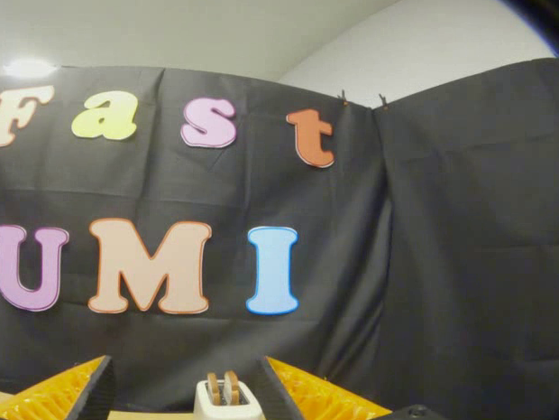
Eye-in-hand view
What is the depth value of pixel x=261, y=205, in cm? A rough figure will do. 97
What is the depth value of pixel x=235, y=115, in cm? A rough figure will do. 108
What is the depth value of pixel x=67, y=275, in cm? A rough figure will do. 64
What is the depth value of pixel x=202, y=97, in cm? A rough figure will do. 105
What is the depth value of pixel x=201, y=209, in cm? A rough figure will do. 88
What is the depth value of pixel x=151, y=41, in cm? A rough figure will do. 189
